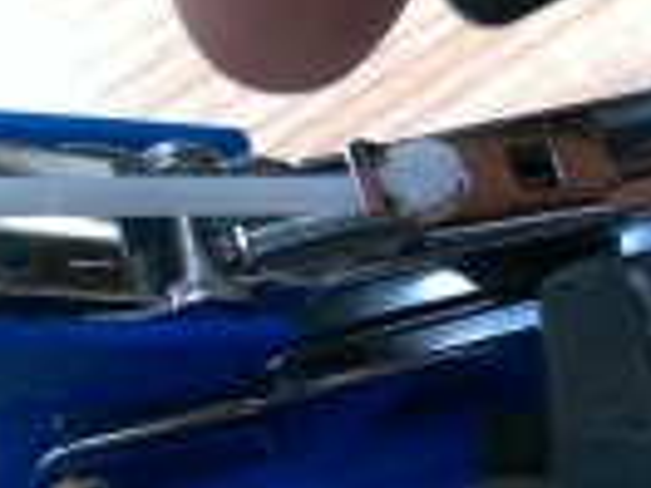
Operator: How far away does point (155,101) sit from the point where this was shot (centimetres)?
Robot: 15.3 centimeters or so.
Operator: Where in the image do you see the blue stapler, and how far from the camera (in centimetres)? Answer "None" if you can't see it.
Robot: (293,485), 10.4 centimeters
